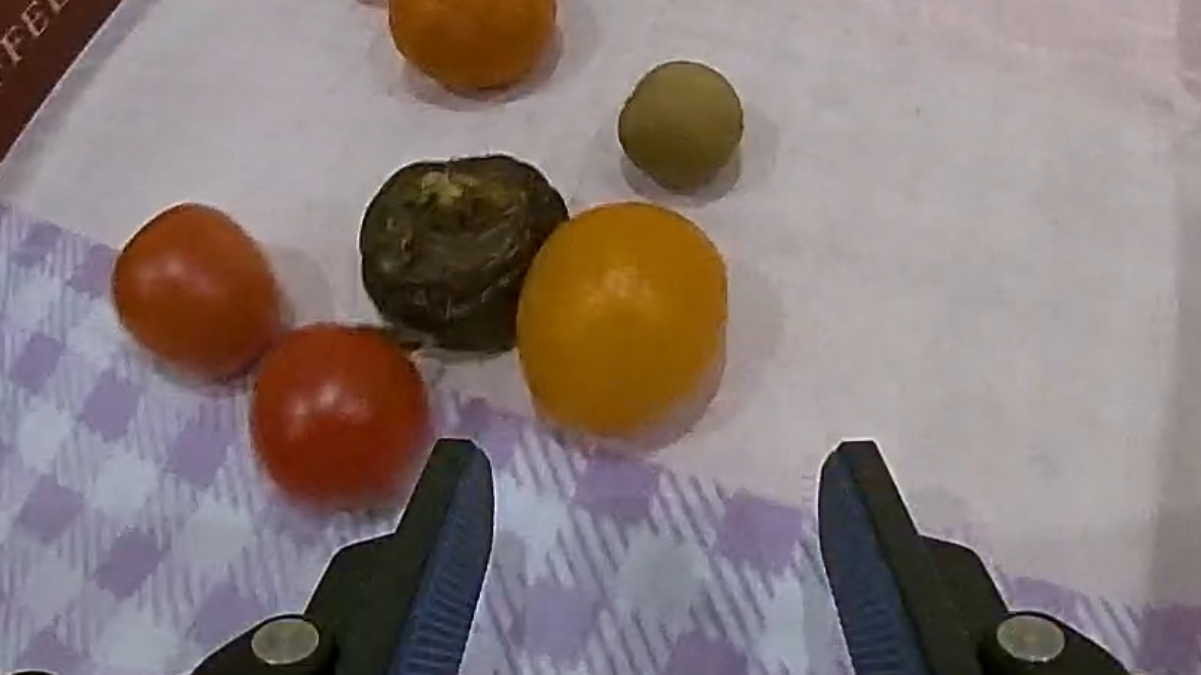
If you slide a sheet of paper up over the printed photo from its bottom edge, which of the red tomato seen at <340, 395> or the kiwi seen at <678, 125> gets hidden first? the red tomato
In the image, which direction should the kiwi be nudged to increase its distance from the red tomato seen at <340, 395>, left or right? right
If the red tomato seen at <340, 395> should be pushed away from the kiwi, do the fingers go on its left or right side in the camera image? right
